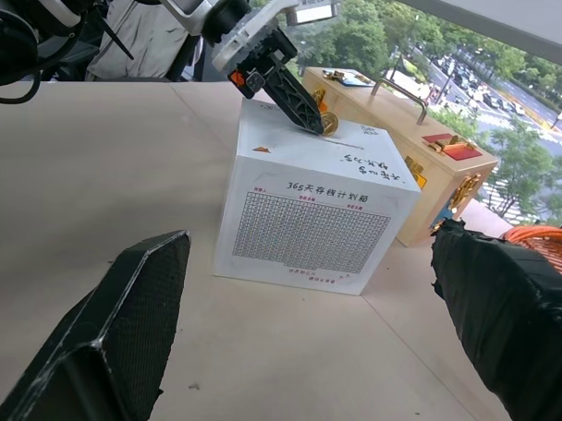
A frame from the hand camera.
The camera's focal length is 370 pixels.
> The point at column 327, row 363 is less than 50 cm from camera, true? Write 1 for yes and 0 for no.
1
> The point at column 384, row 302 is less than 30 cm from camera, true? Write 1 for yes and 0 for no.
0
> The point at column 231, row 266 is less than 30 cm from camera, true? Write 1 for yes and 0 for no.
0
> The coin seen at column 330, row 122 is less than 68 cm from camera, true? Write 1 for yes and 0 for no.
1
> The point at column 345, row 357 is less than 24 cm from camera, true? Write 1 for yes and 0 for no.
0
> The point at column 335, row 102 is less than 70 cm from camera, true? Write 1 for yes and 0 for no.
1
